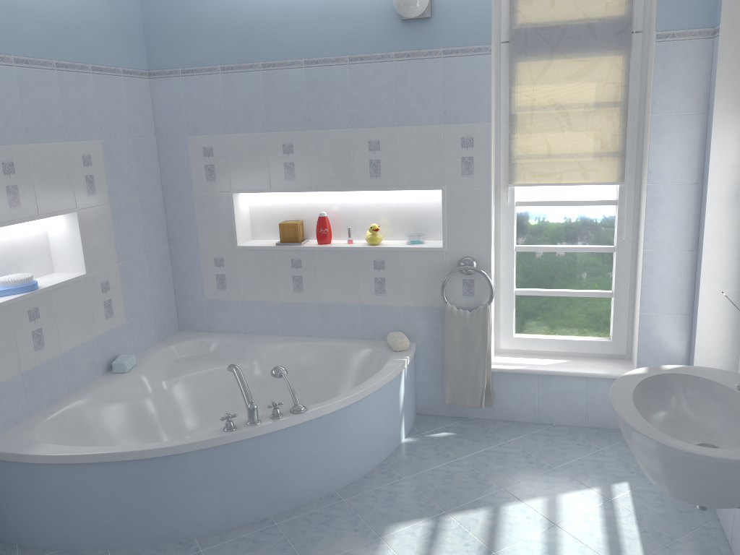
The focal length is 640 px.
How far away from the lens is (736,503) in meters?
1.69

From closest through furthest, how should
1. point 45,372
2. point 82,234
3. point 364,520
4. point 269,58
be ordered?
1. point 364,520
2. point 45,372
3. point 82,234
4. point 269,58

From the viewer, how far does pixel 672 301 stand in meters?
3.28

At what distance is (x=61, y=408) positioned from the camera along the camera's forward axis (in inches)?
119

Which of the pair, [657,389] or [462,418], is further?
[462,418]

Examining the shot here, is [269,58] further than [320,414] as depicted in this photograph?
Yes

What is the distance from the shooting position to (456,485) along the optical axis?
120 inches

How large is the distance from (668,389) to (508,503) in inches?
41.6

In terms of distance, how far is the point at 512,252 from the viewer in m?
3.62

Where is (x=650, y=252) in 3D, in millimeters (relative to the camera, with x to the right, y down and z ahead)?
(1424, -126, 3251)

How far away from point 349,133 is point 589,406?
200 centimetres

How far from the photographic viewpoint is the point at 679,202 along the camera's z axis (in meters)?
3.16

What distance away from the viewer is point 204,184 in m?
3.83

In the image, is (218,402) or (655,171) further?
(218,402)

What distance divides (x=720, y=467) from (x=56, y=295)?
2.83 m

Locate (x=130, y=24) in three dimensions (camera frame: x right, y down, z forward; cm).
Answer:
(-134, -142, 358)

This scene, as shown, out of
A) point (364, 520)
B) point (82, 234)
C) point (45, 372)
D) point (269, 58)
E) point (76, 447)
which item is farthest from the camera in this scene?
point (269, 58)

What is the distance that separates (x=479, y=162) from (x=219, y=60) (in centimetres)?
158

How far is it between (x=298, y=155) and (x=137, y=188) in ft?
3.11

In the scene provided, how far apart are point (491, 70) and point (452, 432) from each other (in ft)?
6.38

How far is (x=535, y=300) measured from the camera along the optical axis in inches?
144

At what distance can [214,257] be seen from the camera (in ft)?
12.9

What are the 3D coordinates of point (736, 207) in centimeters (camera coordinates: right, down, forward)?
(172, -33, 301)
